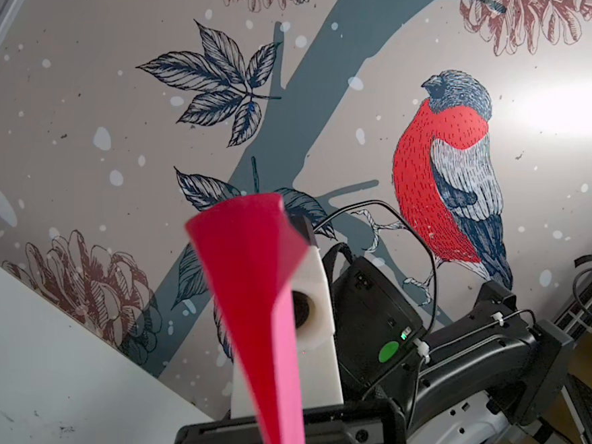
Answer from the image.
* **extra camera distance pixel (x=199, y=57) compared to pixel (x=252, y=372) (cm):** 66.1
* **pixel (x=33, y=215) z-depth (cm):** 77.6
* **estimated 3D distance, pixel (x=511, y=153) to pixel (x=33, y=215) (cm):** 79.9
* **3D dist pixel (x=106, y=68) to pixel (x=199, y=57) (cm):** 15.0
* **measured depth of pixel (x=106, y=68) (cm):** 73.7
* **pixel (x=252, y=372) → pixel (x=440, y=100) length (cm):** 72.8
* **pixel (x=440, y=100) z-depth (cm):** 72.7
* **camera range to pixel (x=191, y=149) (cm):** 75.1
